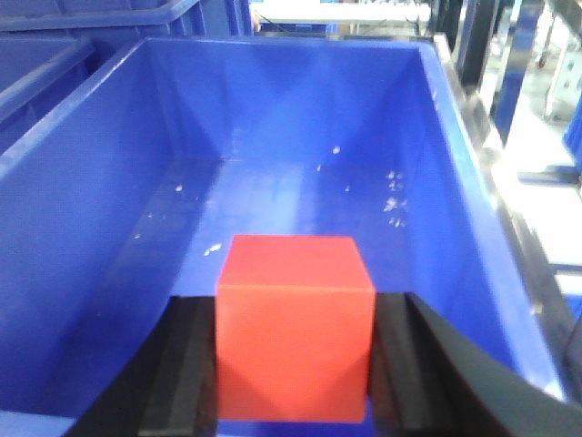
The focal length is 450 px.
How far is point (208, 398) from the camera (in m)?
0.09
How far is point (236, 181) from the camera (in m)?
0.59
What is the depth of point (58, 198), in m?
0.38
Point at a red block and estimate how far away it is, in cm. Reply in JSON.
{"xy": [295, 324], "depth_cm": 10.2}
